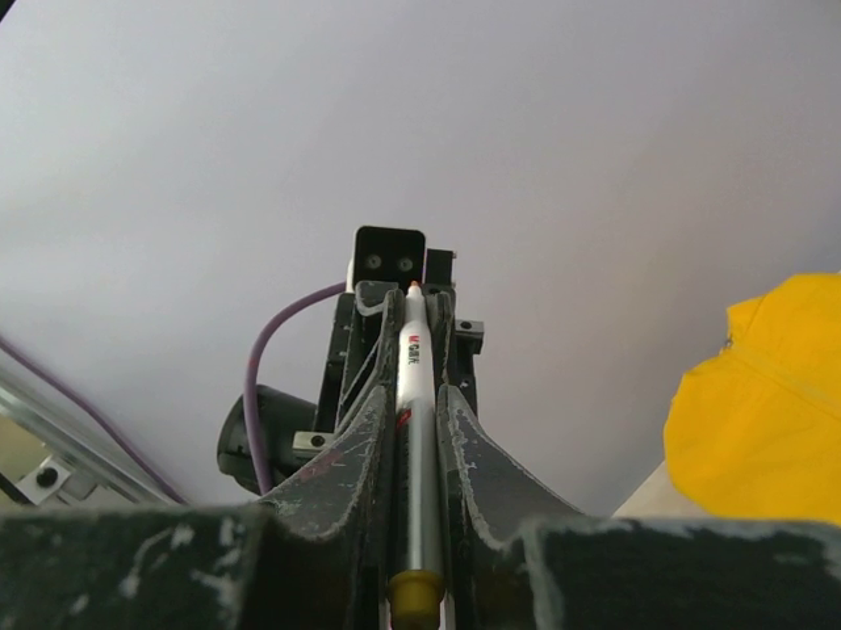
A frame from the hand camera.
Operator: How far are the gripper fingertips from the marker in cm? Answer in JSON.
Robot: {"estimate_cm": 6.0}
